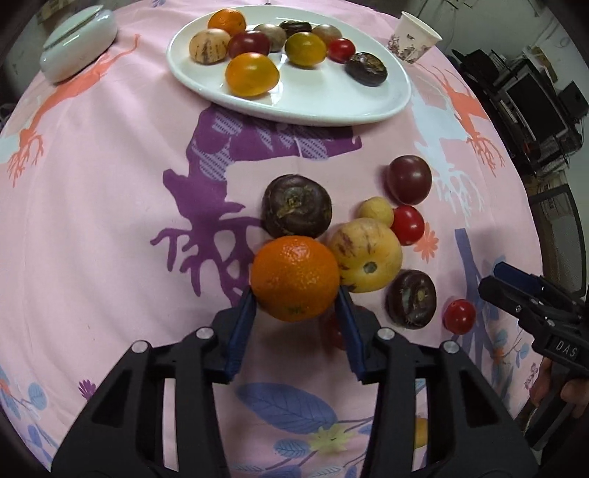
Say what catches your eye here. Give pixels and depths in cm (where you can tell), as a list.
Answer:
- white oval plate [331, 107]: 17.8 cm
- dark plum [409, 180]: 14.8 cm
- orange [294, 281]: 9.9 cm
- yellow streaked fruit [364, 259]: 11.9 cm
- white lidded bowl [77, 44]

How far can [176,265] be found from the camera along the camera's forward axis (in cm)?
12.4

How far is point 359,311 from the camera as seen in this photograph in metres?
0.094

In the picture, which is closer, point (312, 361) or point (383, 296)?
point (312, 361)

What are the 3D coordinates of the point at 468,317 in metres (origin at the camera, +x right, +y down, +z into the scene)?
(0.144, 0.069, 0.136)

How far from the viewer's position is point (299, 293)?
0.326 feet

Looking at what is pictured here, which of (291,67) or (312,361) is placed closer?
(312,361)

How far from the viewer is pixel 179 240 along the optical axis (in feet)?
0.421

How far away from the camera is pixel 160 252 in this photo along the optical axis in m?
0.124

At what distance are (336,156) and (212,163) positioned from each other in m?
0.093

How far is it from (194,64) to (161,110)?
0.065 meters

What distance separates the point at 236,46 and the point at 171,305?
0.704 feet

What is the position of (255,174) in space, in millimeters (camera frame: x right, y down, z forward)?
(-27, -41, 150)

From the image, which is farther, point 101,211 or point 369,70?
point 369,70

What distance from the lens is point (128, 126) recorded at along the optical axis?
135 millimetres

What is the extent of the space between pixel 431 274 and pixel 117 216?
24.7 centimetres

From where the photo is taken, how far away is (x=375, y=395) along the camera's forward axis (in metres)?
0.128

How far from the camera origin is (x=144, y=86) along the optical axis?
0.147 m
